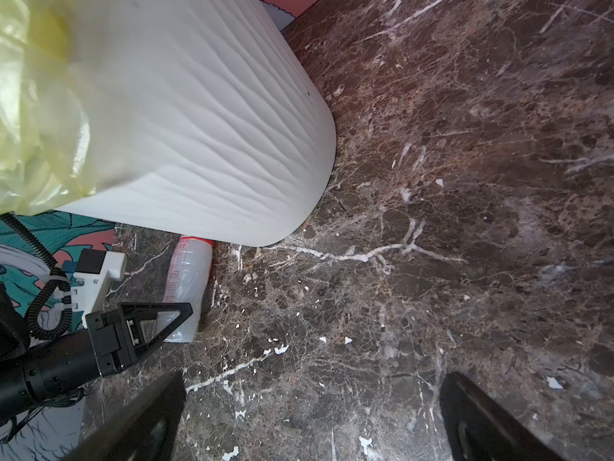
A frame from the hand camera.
Looking at the cream ribbed bin at x=204, y=139 and the surface at x=216, y=190, the one further back is the surface at x=216, y=190.
In this image, the depth of the surface at x=288, y=229 is roughly 31 centimeters.
Along the camera's viewing axis, the surface at x=513, y=279 is 19 centimeters out.
